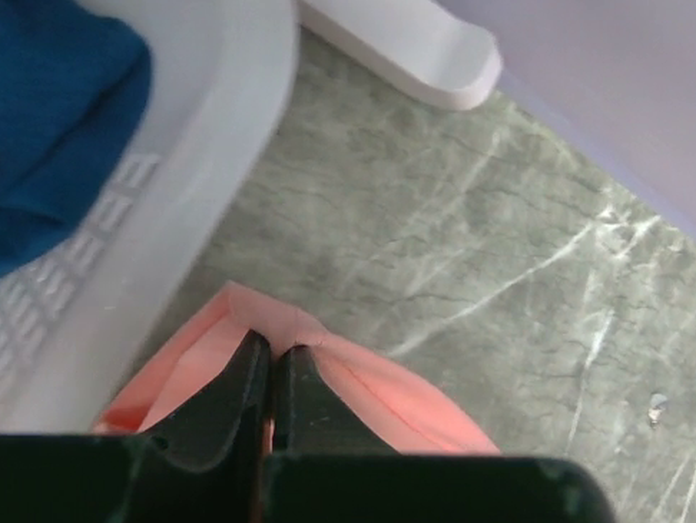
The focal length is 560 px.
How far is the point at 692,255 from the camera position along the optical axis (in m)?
0.315

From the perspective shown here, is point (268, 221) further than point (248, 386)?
Yes

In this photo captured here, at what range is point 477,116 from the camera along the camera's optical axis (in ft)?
0.833

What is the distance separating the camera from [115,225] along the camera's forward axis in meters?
0.108

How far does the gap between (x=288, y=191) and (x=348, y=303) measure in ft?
0.171

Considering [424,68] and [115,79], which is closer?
[115,79]

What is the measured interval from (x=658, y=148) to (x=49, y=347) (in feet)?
0.850

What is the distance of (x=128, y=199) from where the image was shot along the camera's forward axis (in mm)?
110

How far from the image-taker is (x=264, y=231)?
0.216 m

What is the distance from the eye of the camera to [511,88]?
0.259m

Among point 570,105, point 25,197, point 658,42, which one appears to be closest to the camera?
point 25,197

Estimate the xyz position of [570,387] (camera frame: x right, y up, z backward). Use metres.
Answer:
(0.110, -0.063, -0.285)

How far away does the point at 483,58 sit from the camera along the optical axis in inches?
8.62

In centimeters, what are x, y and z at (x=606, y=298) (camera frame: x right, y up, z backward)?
(12.9, -1.9, -29.1)

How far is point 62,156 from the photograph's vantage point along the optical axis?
120mm

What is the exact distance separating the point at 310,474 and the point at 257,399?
66 millimetres

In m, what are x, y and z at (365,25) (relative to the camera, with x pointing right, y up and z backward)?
(0.006, 0.086, -0.207)

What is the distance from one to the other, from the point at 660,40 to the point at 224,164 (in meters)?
0.173

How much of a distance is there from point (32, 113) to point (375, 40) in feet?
0.436

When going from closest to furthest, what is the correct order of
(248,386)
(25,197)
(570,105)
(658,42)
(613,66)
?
(248,386) → (25,197) → (658,42) → (613,66) → (570,105)

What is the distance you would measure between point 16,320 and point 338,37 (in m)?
0.152

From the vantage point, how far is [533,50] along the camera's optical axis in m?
0.234

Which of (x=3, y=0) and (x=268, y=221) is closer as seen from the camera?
(x=3, y=0)
